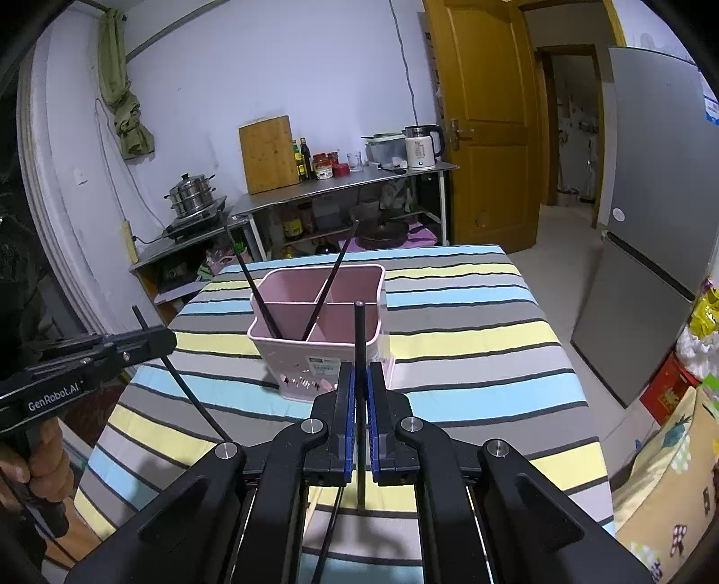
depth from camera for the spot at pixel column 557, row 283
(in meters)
The camera is 1.495 m from the spot at pixel column 557, row 283.

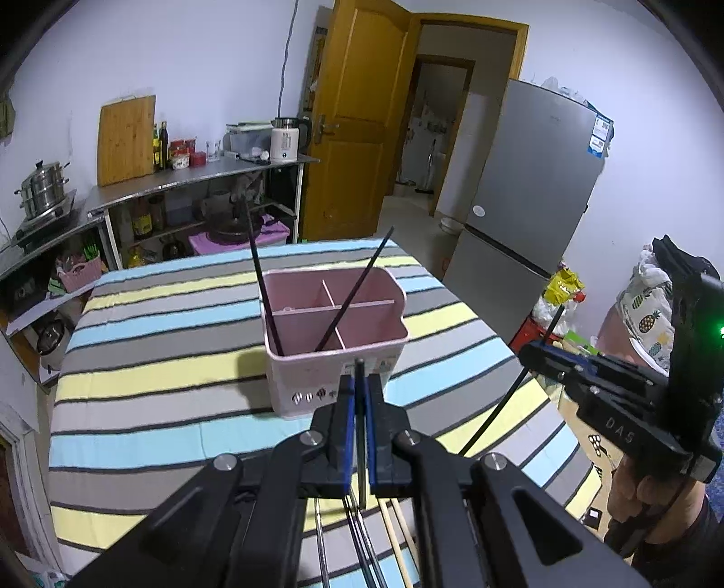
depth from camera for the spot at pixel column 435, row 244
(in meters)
The camera is 2.503 m from the spot at pixel column 435, row 244.

